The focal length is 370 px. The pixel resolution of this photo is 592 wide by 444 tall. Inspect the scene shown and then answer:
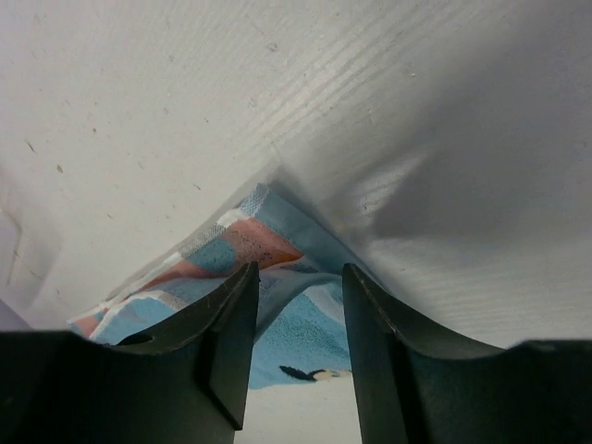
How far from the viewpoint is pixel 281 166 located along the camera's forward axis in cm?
15.6

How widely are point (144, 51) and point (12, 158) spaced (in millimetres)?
205

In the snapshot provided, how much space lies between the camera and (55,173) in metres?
0.26

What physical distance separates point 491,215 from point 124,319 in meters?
0.28

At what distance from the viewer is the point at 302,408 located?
0.957 feet

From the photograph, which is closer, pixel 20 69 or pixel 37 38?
pixel 37 38

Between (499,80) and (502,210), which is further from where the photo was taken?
(502,210)

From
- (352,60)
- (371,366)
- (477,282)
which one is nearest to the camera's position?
(371,366)

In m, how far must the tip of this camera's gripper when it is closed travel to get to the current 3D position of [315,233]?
0.02

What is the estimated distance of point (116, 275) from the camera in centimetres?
31.7

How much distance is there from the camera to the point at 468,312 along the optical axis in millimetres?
154

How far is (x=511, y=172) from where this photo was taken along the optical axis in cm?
11.3

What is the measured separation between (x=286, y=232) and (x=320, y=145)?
0.158 ft

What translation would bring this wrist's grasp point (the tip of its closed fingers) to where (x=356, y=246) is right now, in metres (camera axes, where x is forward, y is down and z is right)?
(0.012, -0.010, 0.025)

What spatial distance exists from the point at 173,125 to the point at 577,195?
16.3cm

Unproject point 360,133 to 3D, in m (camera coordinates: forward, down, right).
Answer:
(0.130, -0.034, 0.020)

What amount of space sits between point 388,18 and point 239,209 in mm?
108

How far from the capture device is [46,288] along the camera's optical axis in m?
0.46

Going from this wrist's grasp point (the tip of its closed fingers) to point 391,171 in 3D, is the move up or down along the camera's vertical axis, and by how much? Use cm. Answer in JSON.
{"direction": "up", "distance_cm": 3.8}

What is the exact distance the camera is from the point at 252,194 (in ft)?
0.57

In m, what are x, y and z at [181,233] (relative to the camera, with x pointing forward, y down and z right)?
(0.226, 0.004, -0.076)

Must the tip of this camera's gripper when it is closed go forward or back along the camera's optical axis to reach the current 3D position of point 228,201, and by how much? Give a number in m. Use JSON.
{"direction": "forward", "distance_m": 0.036}

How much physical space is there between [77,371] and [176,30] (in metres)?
0.14

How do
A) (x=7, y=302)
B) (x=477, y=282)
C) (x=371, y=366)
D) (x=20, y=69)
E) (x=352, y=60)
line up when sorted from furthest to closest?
(x=7, y=302)
(x=20, y=69)
(x=477, y=282)
(x=352, y=60)
(x=371, y=366)

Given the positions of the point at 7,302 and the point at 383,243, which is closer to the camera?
the point at 383,243

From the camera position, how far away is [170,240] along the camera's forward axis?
0.24 m

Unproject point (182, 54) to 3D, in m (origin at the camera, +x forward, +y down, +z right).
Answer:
(0.147, -0.071, -0.049)
